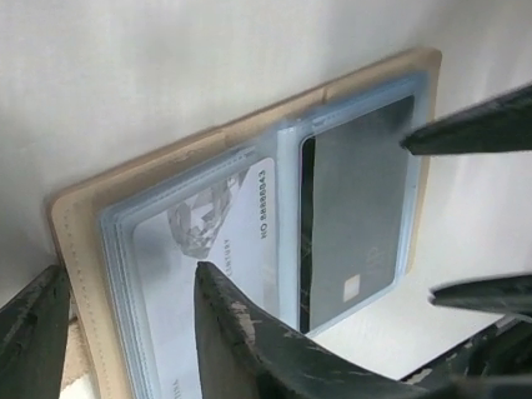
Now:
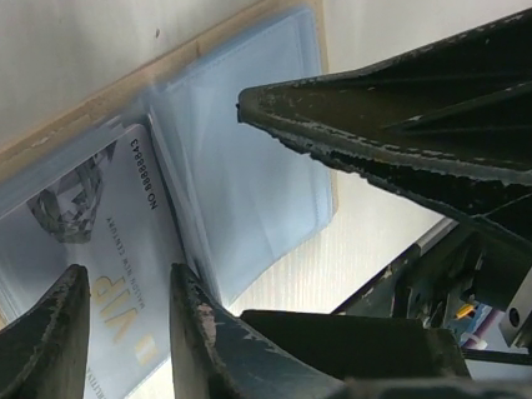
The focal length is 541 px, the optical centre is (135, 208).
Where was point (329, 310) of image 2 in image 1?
[421, 365]
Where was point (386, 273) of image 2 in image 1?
[468, 344]
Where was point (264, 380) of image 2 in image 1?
on the gripper
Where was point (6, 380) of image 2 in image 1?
on the gripper
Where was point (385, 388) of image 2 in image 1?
on the gripper
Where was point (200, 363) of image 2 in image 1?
on the gripper
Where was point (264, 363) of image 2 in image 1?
on the gripper
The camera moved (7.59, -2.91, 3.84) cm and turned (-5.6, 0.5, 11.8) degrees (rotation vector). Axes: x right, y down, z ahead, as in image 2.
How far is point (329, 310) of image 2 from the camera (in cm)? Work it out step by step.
Match in image 1: (421, 365)
Lens distortion: small
Without the rotation = (421, 365) rotated by (5.6, -0.5, -11.8) degrees = (430, 250)
Parallax in x = 430 - 329 = 101 px
Pixels from centre = 430 - 135 = 295 px
Depth = (focal length * move right - pixels from centre * move ahead) / parallax = (541 * 7.59 - 295 * 3.84) / 101 = (4106.19 - 1132.8) / 101 = 2973.39 / 101 = 29.4 cm
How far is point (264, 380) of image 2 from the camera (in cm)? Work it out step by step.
Match in image 1: it moves with the camera, so can't triangulate
Estimated depth: about 7.1 cm
